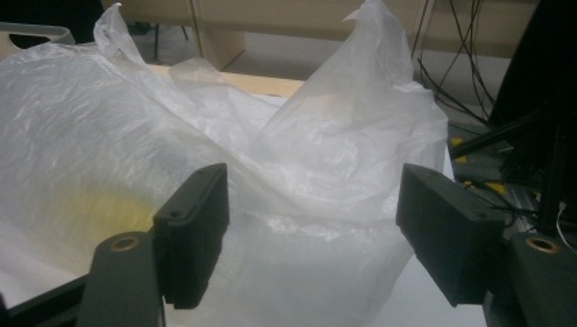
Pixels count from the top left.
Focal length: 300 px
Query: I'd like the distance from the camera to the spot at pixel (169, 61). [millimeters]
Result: 2161 millimeters
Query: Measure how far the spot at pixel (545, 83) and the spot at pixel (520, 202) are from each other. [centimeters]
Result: 44.4 centimeters
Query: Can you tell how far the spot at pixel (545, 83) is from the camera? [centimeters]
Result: 105.5 centimeters
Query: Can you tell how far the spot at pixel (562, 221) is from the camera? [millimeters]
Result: 1053 millimeters
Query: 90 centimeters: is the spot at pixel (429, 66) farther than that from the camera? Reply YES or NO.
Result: YES
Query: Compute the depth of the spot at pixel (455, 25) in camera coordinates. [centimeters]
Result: 138.2 centimeters
